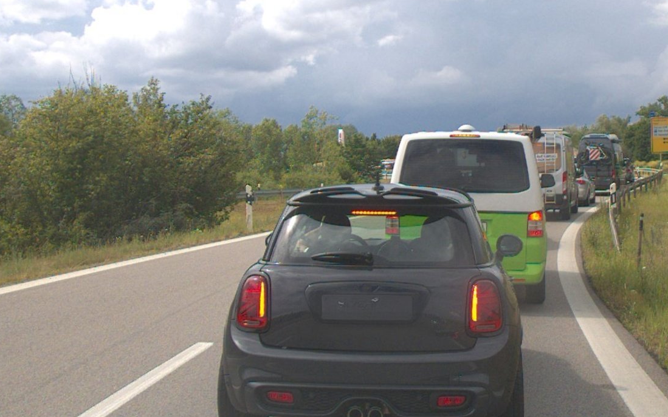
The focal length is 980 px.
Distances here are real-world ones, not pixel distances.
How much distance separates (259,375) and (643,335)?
505cm

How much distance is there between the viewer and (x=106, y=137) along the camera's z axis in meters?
28.7

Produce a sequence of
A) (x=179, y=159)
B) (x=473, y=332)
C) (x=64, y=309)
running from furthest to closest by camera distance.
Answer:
(x=179, y=159)
(x=64, y=309)
(x=473, y=332)

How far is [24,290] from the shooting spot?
41.8 feet

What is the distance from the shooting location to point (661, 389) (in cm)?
687

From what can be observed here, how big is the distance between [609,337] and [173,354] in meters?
3.91

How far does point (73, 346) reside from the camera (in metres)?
8.74

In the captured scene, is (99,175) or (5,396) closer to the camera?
(5,396)

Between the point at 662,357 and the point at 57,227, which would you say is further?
the point at 57,227

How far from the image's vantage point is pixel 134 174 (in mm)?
30070

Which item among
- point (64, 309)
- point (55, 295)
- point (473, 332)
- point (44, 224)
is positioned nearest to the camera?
point (473, 332)

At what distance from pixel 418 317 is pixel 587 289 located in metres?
7.93

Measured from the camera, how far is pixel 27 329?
9762mm

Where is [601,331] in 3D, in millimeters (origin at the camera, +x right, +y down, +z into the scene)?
(2556, 1128, 9279)

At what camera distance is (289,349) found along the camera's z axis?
5.35 m

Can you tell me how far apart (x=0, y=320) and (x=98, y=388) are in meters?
3.64

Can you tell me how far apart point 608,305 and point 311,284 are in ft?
22.0

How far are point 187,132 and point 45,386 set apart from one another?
22578 mm

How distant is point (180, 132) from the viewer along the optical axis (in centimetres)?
3015

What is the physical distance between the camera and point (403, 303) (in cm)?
523

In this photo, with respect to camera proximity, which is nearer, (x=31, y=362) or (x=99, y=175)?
(x=31, y=362)

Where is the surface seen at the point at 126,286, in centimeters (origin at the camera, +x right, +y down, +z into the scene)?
(-269, 97, 1308)

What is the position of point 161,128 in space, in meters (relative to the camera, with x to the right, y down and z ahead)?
(-5.40, -2.42, 31.34)
